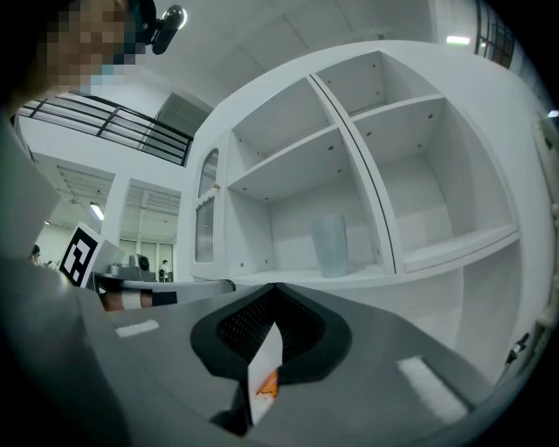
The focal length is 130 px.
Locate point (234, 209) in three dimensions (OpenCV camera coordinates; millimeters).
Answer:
(-156, -42, 446)

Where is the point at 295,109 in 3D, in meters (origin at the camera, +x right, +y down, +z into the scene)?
(0.068, -0.467, 0.449)

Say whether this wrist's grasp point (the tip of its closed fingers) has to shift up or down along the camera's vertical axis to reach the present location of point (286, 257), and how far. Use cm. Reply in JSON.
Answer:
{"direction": "down", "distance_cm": 9.2}

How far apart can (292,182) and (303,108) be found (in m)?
0.336

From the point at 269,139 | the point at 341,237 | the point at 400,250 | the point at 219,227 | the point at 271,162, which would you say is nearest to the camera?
the point at 400,250

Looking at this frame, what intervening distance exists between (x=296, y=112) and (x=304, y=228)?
1.614 ft

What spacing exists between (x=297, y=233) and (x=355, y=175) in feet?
0.984

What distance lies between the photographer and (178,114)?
7.195 ft

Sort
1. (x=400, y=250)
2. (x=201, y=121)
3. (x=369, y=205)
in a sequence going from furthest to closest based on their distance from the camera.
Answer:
1. (x=201, y=121)
2. (x=369, y=205)
3. (x=400, y=250)

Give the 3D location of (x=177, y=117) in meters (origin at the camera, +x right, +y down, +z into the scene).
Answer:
(-2.461, -2.539, 2.213)

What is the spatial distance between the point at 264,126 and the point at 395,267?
669 mm

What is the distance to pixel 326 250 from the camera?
25.3 cm

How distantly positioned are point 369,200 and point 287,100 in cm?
50.4

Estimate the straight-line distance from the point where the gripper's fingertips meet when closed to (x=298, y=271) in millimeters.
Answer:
301

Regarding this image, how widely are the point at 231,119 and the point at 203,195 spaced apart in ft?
3.683

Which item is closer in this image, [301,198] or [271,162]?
[271,162]

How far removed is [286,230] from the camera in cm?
55.2

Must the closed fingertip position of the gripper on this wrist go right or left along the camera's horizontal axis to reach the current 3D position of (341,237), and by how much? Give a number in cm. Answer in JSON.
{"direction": "right", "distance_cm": 13.3}

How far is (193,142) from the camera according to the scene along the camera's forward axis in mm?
1912

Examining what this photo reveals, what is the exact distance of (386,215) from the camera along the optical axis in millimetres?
176

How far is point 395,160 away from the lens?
33.8cm

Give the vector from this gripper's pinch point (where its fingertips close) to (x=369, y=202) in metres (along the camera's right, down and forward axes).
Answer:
(0.168, -0.089, 0.102)

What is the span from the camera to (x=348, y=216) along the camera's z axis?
0.420 meters

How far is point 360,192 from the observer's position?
315mm

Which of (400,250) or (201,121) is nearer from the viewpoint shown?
(400,250)

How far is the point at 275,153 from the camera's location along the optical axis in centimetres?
64.8
